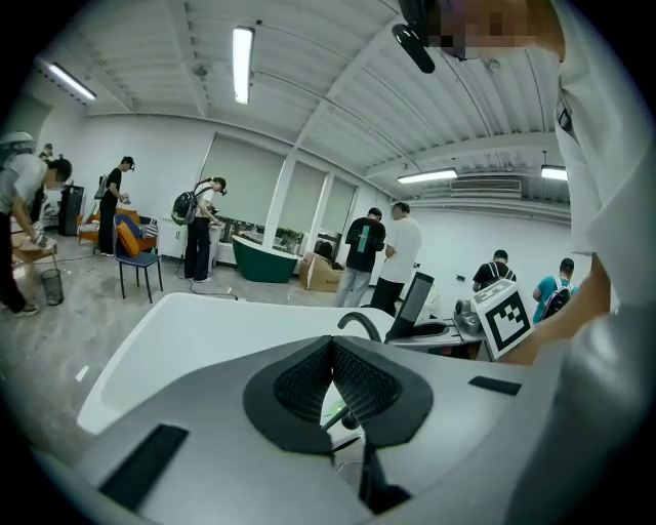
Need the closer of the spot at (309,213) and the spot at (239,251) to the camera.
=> The spot at (239,251)
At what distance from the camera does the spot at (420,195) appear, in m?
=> Roughly 3.42 metres
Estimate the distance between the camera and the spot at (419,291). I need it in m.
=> Roughly 0.18 metres
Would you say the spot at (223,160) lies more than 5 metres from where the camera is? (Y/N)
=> N
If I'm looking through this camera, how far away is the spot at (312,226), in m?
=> Roughly 3.33 metres
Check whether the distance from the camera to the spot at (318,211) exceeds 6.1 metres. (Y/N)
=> N
